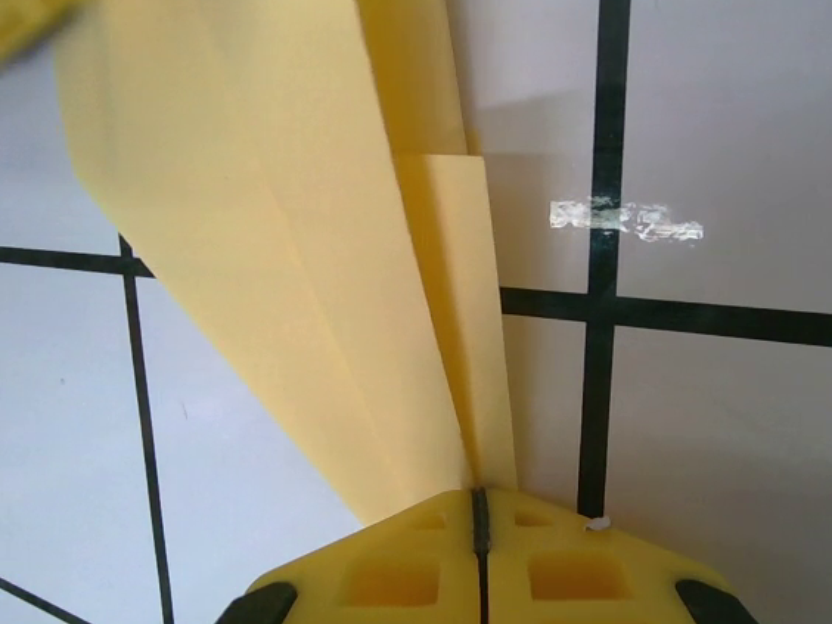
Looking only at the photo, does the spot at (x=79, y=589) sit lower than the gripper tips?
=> yes
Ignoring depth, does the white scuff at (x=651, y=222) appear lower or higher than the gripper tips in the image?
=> higher
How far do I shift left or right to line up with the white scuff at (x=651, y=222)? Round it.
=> right: 2 centimeters
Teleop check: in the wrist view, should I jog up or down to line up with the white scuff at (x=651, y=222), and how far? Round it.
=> up: 5 centimeters
